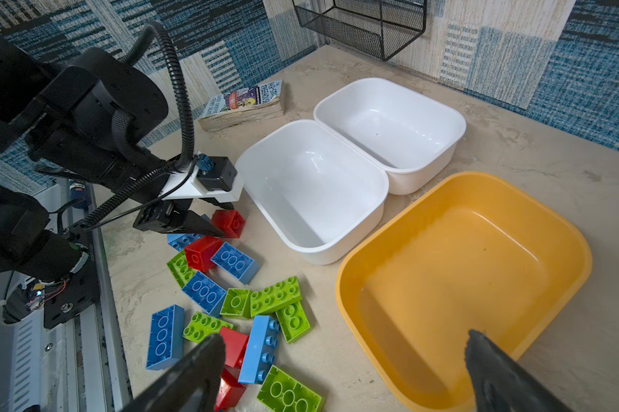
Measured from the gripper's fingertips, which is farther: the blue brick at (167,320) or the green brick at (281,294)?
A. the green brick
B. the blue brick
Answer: B
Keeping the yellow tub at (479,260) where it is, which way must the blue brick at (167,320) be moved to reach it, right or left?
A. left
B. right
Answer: B
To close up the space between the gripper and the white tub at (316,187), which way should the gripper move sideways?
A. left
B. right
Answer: A
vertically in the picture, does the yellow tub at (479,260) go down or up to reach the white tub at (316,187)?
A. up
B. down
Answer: A
